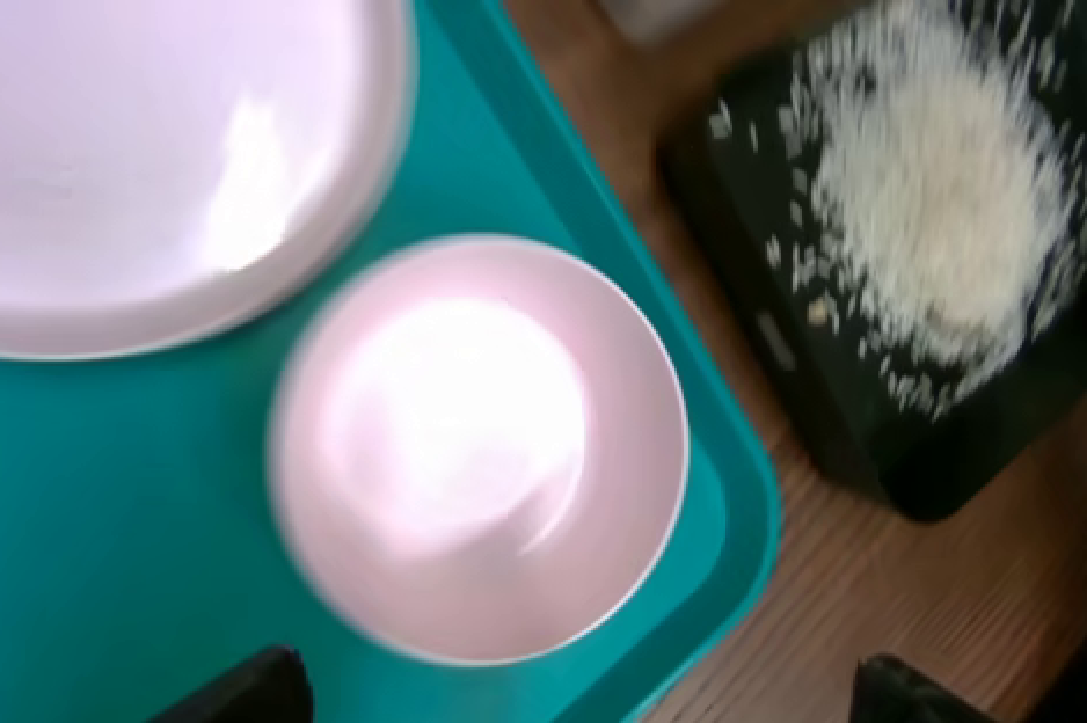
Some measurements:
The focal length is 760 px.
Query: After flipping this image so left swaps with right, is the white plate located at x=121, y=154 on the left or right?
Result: right
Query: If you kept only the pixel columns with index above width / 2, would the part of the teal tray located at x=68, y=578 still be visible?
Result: no
